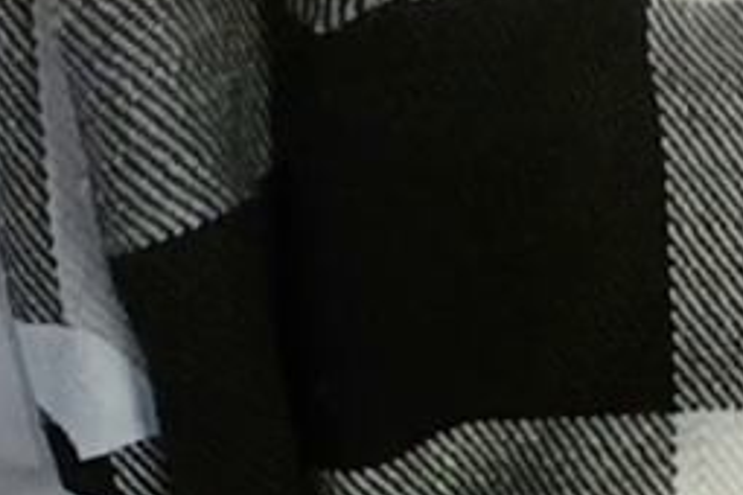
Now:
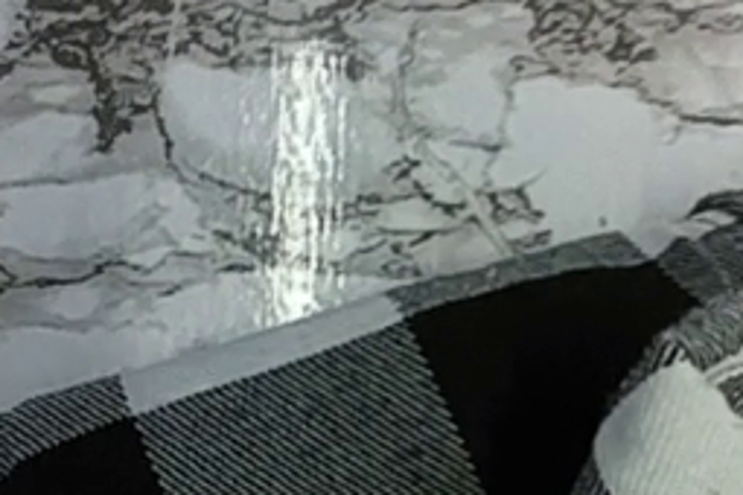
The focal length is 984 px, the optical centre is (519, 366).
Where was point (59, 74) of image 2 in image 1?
out of view
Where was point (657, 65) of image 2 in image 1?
out of view
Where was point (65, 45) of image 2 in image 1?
out of view
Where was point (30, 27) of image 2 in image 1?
out of view
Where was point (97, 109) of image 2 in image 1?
out of view
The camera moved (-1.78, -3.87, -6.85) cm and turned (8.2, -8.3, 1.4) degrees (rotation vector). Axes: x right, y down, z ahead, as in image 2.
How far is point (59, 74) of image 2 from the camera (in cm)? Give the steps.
In image 1: out of view, so can't triangulate
Estimated depth ≈ 13.9 cm
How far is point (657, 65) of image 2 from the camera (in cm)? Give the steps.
In image 1: out of view, so can't triangulate
Estimated depth ≈ 17.6 cm
